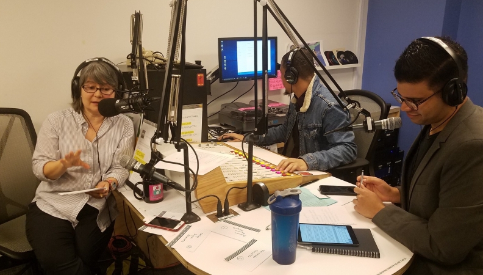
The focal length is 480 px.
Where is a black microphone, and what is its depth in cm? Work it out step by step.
Position in the image: (145, 170)
Edges: (121, 158), (185, 190)
Size in the image = √((185 − 121)² + (190 − 158)²) = 72 px
Actual size ≈ 20.3 cm
Distance from the camera = focal length × actual size / size in the image = 480 × 20.3 / 72 = 135.3 cm
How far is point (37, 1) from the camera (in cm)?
214.5
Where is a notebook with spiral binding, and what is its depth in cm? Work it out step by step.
Position in the image: (353, 250)
Edges: (312, 250), (376, 244)
Size in the image = √((376 − 312)² + (250 − 244)²) = 64 px
Actual size ≈ 17.9 cm
Distance from the camera = focal length × actual size / size in the image = 480 × 17.9 / 64 = 134.2 cm
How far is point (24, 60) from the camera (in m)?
2.17
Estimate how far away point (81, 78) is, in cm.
192.5
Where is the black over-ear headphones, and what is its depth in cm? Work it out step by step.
Position in the image: (454, 84)
Edges: (439, 39), (460, 103)
Size in the image = √((460 − 439)² + (103 − 39)²) = 67 px
Actual size ≈ 17.9 cm
Distance from the camera = focal length × actual size / size in the image = 480 × 17.9 / 67 = 128.2 cm
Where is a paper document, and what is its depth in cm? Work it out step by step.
Position in the image: (203, 161)
Edges: (154, 165), (234, 156)
Size in the image = √((234 − 154)² + (165 − 156)²) = 81 px
Actual size ≈ 27.5 cm
Distance from the camera = focal length × actual size / size in the image = 480 × 27.5 / 81 = 163.0 cm
